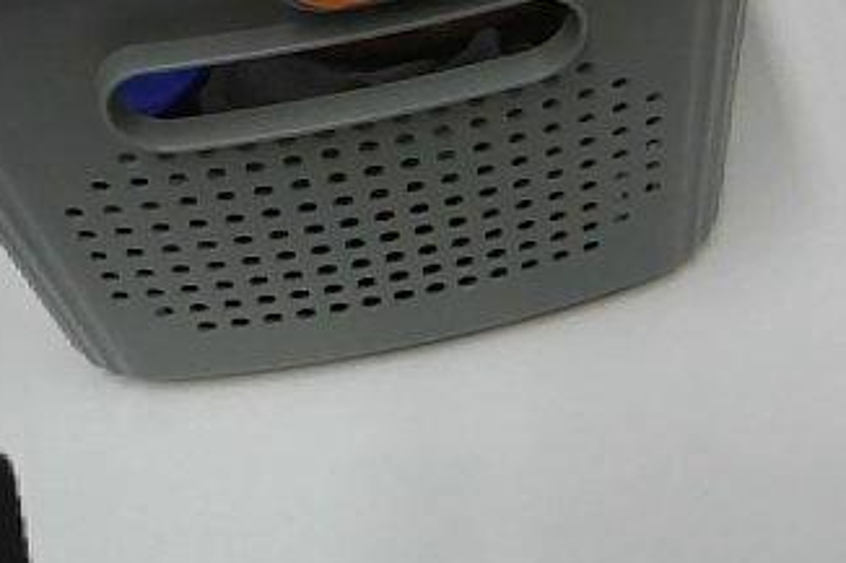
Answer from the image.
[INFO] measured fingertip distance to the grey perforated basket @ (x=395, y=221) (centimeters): 25.6
